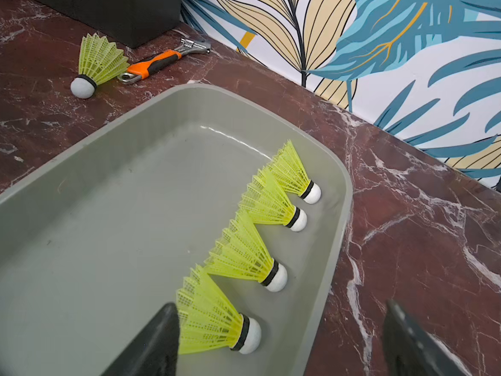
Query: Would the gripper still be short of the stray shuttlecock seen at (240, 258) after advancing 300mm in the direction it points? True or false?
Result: false
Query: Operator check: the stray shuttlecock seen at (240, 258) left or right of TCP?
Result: left
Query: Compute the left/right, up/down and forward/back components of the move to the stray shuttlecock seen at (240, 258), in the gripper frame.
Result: 39mm to the left / 113mm down / 135mm forward
